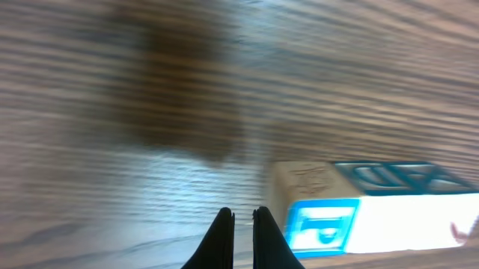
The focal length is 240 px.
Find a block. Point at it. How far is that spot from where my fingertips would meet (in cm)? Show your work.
Where the fingertips would meet: at (237, 221), depth ≈ 9.5 cm
Block: at (356, 206), depth ≈ 9.5 cm
Ahead = object depth - fingertip depth = 9.5 - 9.5 = 0.0 cm
Right of the fingertips ≈ 4.7 cm
Down from the fingertips ≈ -0.5 cm
Distance = √(ahead² + right² + down²) = √(0.0² + 4.7² + (-0.5)²) = 4.7 cm
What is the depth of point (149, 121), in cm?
10.0
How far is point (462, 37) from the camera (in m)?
0.11
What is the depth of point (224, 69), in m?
0.10
